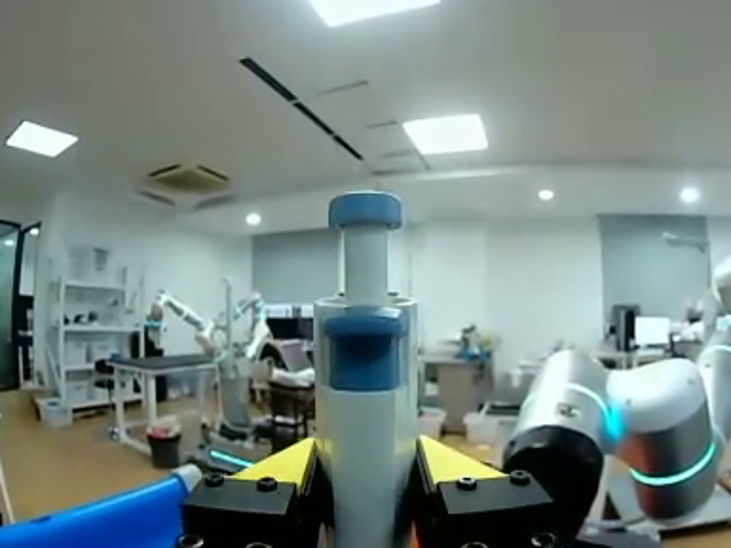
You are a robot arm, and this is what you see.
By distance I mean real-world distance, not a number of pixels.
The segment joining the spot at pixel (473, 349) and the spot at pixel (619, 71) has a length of 9.2ft.
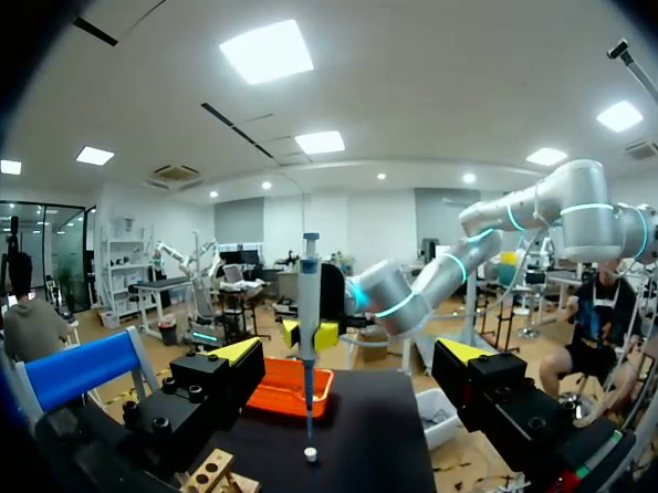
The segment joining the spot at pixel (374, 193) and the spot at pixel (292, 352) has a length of 12.9ft.
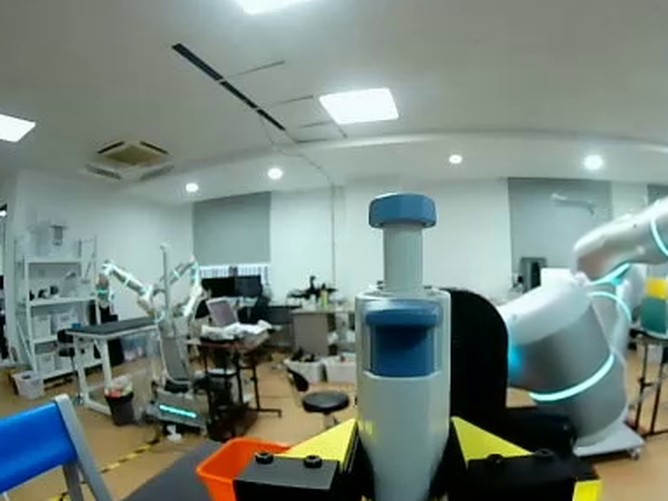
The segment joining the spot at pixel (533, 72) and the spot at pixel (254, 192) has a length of 15.2ft.
